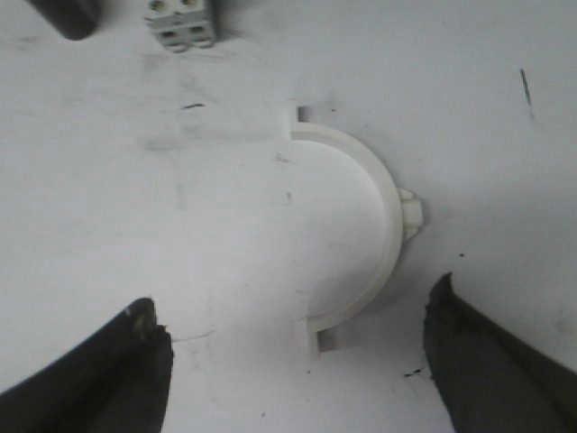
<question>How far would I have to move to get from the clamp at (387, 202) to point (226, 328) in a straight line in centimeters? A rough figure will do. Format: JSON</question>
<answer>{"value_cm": 12}</answer>
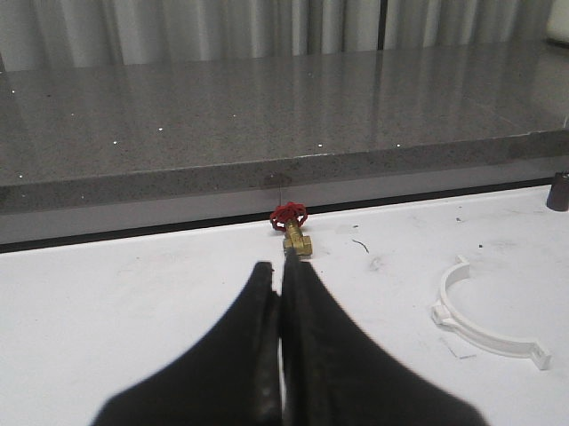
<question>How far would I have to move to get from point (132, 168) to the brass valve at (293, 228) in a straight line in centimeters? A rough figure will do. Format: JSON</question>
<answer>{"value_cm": 23}</answer>
